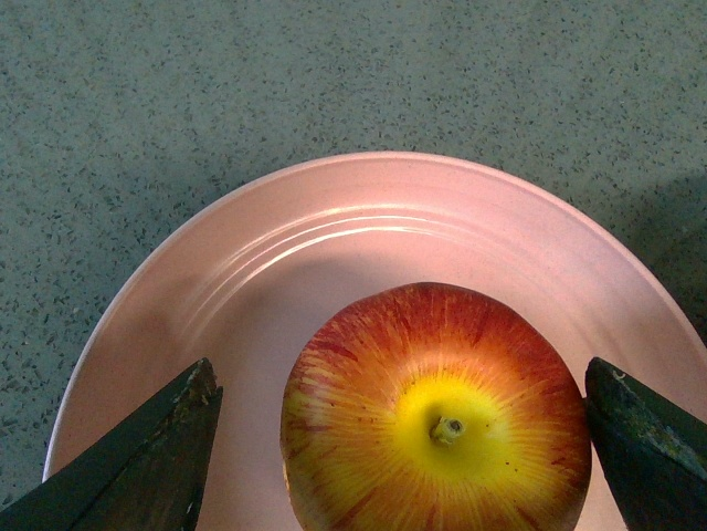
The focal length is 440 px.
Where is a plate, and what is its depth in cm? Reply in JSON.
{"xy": [325, 232], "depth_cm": 17.0}
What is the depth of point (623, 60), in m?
0.239
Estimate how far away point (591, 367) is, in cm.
9.4
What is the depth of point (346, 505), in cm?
8.4
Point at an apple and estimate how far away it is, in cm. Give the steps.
Pixel: (433, 414)
Endpoints: (283, 406), (583, 406)
Size in pixels = 583 - 283 = 300 px
Actual size: about 6.5 cm
Distance = focal length * actual size / size in pixels = 440 * 6.5 / 300 = 9.5 cm
